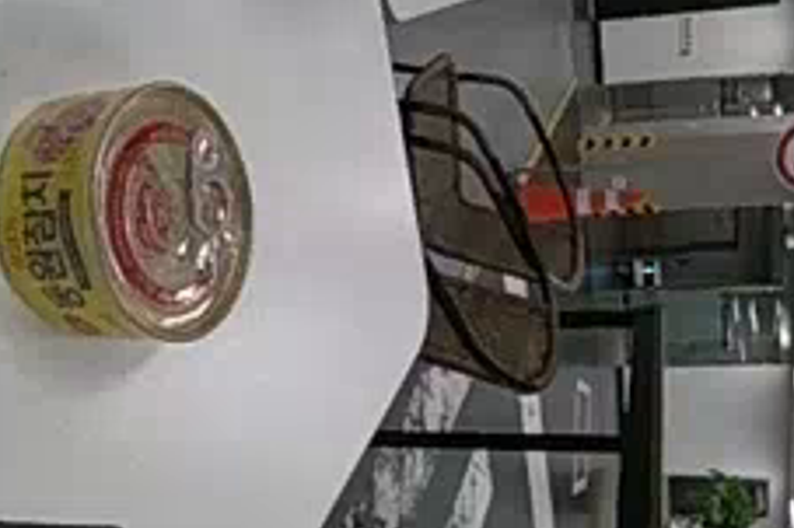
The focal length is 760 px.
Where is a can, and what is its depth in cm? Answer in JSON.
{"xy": [120, 204], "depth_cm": 20.0}
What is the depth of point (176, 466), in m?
0.265
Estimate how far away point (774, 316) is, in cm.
892.6
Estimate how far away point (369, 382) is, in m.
0.436
